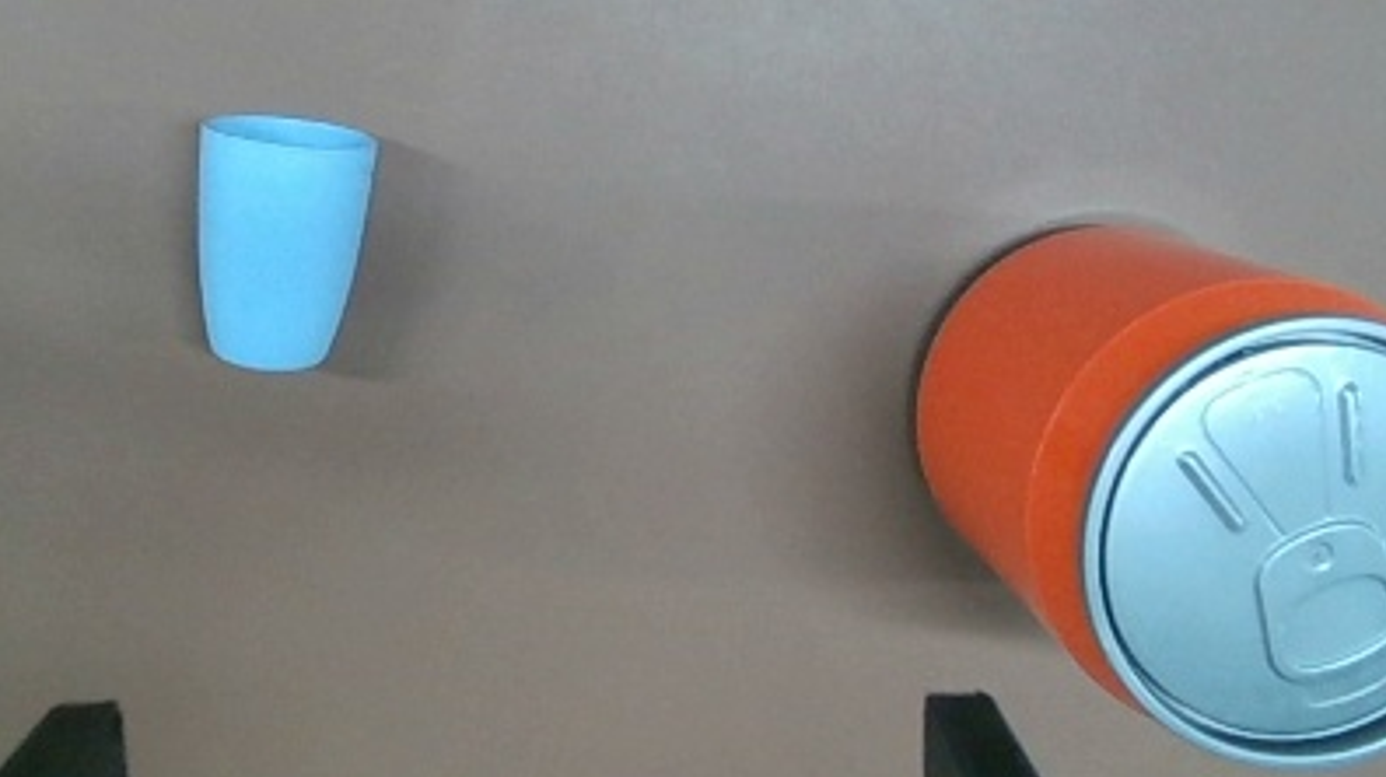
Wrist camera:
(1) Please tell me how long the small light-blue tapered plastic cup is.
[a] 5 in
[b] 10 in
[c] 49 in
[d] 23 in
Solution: a
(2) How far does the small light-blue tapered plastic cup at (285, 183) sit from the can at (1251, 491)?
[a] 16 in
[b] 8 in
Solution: a
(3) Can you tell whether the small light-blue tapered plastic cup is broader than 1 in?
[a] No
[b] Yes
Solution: b
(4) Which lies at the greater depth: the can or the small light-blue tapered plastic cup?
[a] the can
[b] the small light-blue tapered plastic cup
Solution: b
